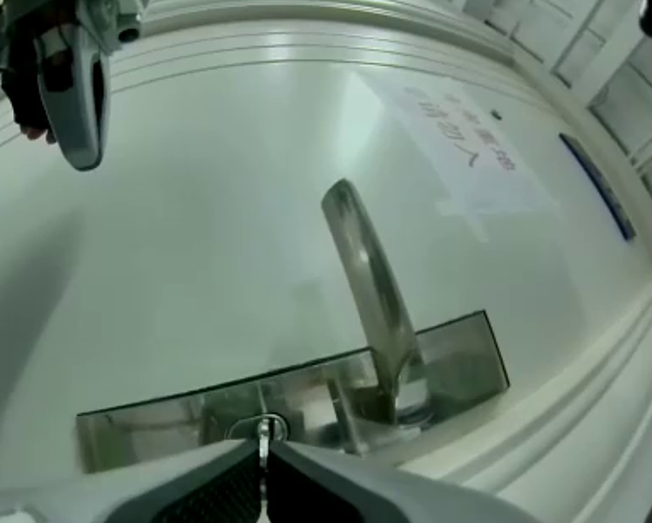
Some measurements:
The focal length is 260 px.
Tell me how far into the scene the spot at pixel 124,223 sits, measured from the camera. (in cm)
18.4 cm

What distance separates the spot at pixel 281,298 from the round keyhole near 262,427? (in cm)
9.0 cm

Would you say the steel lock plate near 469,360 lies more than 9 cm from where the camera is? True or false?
true

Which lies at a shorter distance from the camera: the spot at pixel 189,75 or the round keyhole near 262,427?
the round keyhole near 262,427

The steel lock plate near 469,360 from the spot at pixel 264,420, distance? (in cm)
16.2 cm

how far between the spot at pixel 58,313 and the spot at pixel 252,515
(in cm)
20.9 cm

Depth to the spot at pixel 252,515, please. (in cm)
7.4 cm

